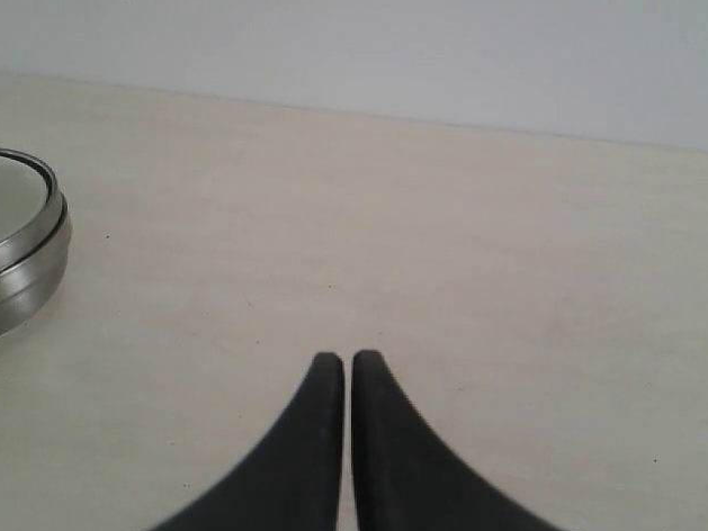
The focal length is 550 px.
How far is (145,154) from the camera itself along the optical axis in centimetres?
55.2

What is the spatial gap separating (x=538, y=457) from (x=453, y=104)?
0.458m

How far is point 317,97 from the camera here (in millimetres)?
673

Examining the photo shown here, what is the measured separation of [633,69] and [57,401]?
2.074 feet

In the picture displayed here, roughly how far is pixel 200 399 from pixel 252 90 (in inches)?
18.09

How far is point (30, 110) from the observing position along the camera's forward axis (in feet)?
2.003

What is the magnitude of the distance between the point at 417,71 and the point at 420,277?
31.5cm

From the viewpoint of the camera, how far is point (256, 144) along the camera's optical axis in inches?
23.26

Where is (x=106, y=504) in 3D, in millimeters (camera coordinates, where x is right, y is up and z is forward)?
(-118, -114, 273)

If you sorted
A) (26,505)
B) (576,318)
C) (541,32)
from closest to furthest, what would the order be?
1. (26,505)
2. (576,318)
3. (541,32)

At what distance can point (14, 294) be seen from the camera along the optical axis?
32.9 cm

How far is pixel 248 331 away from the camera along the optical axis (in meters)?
0.371

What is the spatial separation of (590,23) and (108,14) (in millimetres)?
538

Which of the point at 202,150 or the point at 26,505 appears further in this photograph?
the point at 202,150

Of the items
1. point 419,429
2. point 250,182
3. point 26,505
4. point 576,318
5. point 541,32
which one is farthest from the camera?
point 541,32

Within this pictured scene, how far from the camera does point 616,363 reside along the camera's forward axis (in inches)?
14.77

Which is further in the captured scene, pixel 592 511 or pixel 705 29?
pixel 705 29

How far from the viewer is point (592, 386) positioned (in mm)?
358

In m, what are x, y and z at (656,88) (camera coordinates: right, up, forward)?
(0.341, 0.200, 0.624)

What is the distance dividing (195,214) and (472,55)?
36.3cm

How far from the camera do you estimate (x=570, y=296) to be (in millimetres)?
429

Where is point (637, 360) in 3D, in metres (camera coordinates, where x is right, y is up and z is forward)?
(0.191, -0.064, 0.380)

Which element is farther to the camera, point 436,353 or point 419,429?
point 436,353
